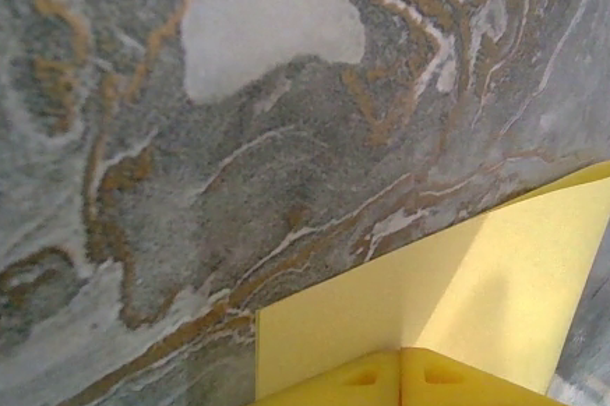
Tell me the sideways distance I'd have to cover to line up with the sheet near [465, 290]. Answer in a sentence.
The sideways correction needed to align the end effector with the sheet near [465, 290] is 0.013 metres right.
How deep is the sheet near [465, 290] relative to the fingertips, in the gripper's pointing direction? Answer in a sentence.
Counting only the direction the gripper points, the sheet near [465, 290] is ahead of the jaw tips by 0.014 metres.
